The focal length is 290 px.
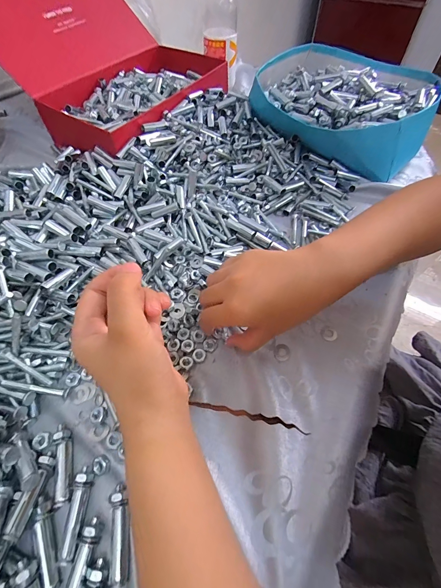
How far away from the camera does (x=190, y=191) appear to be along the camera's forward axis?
39.8cm

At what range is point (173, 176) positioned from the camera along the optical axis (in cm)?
40.6

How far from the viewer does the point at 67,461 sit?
0.832 ft

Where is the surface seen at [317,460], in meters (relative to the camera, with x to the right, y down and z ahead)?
(0.080, 0.134, 0.254)

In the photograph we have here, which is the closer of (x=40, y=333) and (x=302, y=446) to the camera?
(x=302, y=446)

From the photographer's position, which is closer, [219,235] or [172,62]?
[219,235]

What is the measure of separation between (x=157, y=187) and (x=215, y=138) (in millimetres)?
131

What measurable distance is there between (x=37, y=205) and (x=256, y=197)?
0.998ft

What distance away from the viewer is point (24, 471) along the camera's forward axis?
23.5cm

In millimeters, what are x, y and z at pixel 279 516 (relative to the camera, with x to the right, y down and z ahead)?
(44, 163, 235)

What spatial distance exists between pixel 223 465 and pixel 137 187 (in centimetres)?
34.7

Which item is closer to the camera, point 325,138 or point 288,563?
point 288,563

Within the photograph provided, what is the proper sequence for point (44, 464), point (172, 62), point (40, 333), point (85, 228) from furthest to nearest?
point (172, 62) > point (85, 228) > point (40, 333) > point (44, 464)

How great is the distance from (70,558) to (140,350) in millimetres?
163

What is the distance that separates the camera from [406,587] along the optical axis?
0.327 metres

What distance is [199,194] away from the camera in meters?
0.398

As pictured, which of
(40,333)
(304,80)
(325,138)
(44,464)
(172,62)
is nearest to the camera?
(44,464)

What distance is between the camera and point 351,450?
263mm

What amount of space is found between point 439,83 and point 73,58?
626 mm

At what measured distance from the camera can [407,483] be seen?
14.22 inches

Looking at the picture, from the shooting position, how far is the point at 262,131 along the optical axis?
448 millimetres

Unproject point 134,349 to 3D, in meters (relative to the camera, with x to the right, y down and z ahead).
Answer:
(-0.052, 0.032, 0.181)

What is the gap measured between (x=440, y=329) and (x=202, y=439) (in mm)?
1249
